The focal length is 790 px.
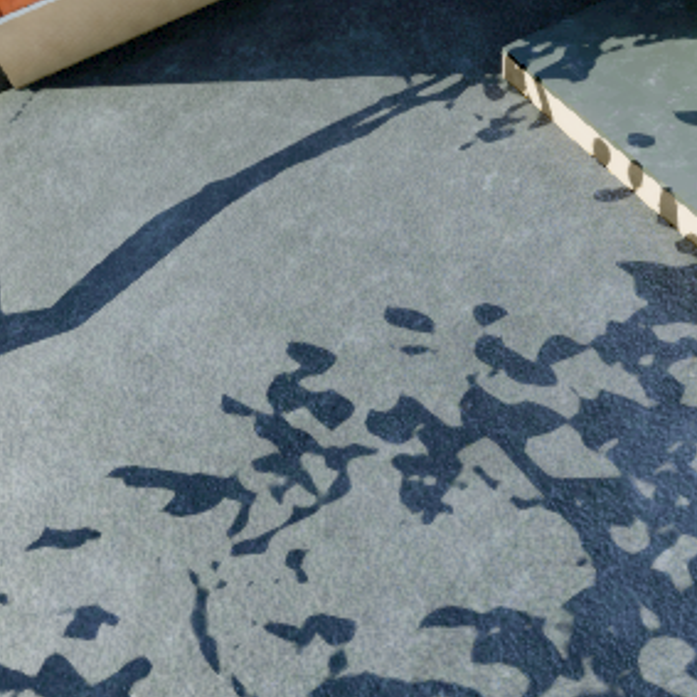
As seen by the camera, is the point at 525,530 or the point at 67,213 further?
the point at 67,213

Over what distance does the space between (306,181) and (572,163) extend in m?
1.07

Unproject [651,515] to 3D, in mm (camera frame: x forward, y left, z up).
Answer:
(2244, -872, -482)

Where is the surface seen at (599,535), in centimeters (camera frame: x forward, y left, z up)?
(224, -72, -54)

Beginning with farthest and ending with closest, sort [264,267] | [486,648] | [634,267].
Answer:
[264,267], [634,267], [486,648]

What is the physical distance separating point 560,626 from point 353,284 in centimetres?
139

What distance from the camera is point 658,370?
2506 millimetres

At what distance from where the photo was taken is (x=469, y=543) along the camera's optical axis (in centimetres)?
229

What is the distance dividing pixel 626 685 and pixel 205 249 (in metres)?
2.13

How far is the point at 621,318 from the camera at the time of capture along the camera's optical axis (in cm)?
264

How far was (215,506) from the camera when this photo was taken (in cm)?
249

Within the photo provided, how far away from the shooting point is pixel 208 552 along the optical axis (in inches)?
94.8

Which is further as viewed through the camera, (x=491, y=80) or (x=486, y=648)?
(x=491, y=80)

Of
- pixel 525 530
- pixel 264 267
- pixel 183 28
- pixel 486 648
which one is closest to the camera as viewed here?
pixel 486 648

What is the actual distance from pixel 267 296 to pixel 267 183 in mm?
610

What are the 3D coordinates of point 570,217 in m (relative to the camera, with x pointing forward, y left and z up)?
(2.93, -0.83, 0.48)

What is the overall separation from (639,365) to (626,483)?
42 centimetres

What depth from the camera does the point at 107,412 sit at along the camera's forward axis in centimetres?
277

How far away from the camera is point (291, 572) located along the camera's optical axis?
2.33 metres

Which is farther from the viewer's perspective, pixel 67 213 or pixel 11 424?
pixel 67 213

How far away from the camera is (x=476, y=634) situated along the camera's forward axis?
2.14m

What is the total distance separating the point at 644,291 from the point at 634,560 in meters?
0.96

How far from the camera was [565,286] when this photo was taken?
2.75 metres
